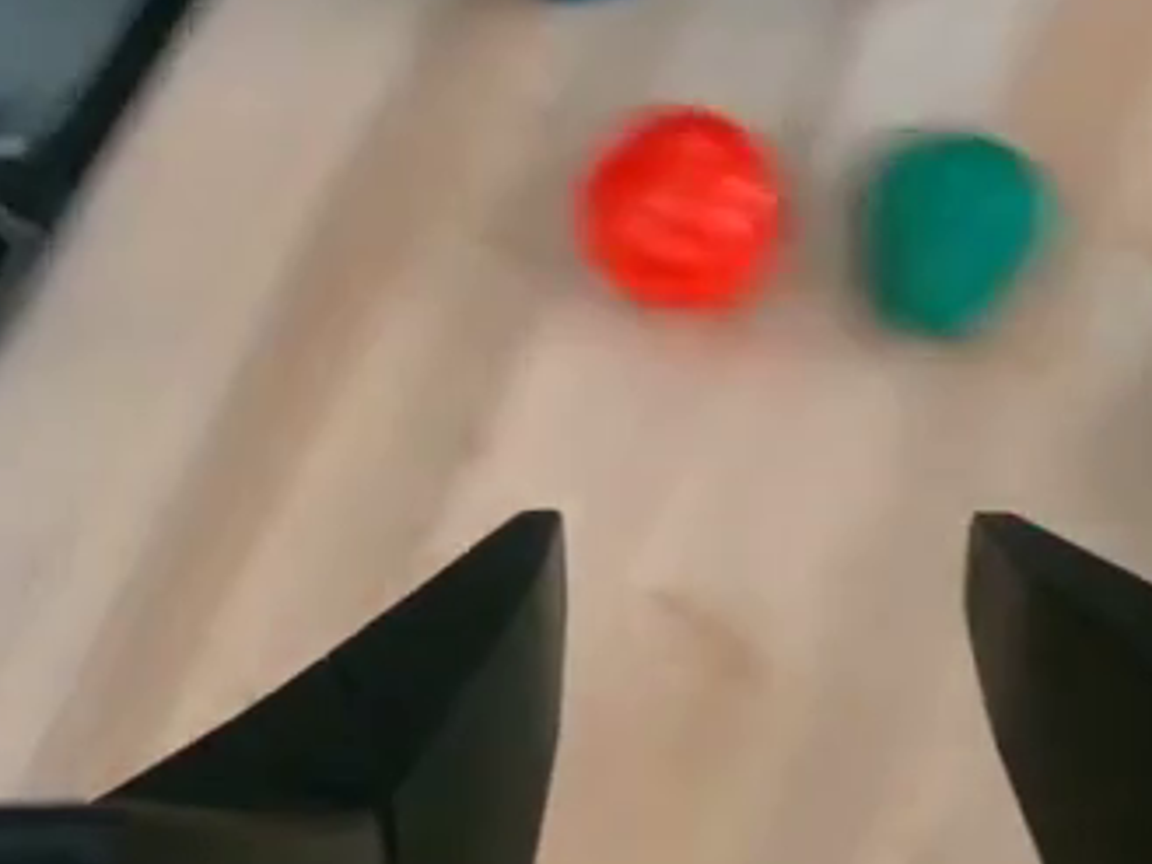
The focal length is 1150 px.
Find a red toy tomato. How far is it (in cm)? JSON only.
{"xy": [681, 190], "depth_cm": 28.5}
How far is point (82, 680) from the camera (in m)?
0.296
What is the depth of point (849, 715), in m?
0.289
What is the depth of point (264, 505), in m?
0.306
